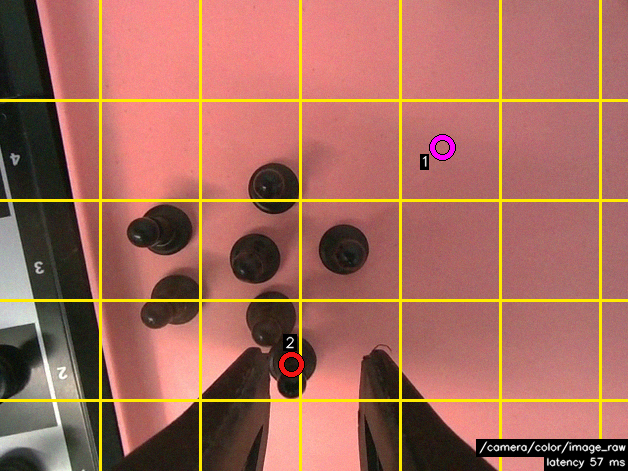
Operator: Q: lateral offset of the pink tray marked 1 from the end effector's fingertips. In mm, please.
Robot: For the pink tray marked 1: 39 millimetres right.
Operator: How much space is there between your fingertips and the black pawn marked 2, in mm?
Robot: The gap is 19 millimetres.
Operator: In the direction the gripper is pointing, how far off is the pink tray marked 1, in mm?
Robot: 53 millimetres ahead.
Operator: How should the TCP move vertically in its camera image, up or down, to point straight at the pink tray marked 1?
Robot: Needs to go up.
